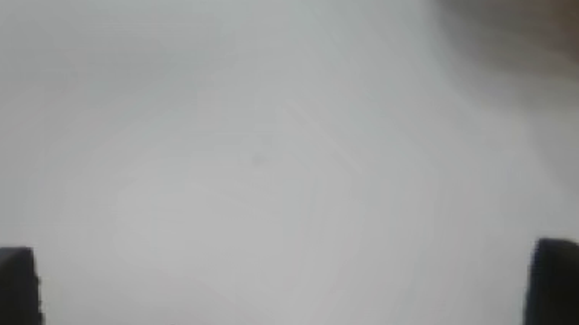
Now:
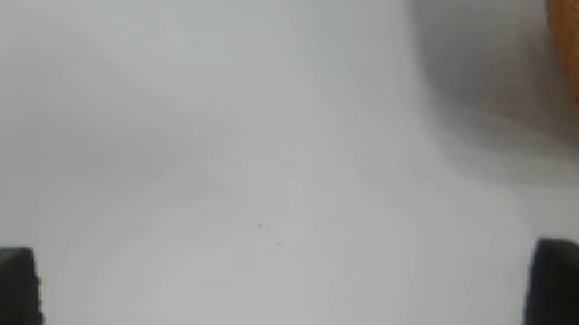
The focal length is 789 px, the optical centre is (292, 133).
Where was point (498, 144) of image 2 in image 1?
[508, 62]
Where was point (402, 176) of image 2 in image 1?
[406, 99]
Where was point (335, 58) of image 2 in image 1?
out of view
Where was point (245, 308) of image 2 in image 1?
[241, 244]
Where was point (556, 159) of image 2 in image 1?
[570, 78]
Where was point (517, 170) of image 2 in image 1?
[527, 91]
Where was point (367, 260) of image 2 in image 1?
[368, 191]
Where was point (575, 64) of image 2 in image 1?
out of view
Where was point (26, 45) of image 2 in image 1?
out of view
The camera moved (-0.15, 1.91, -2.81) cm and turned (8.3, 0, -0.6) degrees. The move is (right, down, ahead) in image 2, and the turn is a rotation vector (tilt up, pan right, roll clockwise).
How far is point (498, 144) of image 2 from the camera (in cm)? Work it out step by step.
Match in image 1: (508, 62)
Lens distortion: small
Without the rotation = (508, 62) rotated by (-8.3, 0, 0.6) degrees = (508, 179)
Parallax in y = 179 - 144 = 35 px
Pixels from centre = 179 - 133 = 46 px
Depth = (focal length * move down - pixels from centre * move ahead) / parallax = (789 * 1.91 - 46 * (-2.81)) / 35 = (1506.99 - (-129.26)) / 35 = 1636.25 / 35 = 46.8 cm
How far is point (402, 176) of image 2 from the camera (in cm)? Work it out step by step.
Match in image 1: (406, 99)
Lens distortion: small
Without the rotation = (406, 99) rotated by (-8.3, 0, 0.6) degrees = (406, 215)
Parallax in y = 215 - 176 = 39 px
Pixels from centre = 215 - 133 = 82 px
Depth = (focal length * move down - pixels from centre * move ahead) / parallax = (789 * 1.91 - 82 * (-2.81)) / 39 = (1506.99 - (-230.42)) / 39 = 1737.41 / 39 = 44.5 cm
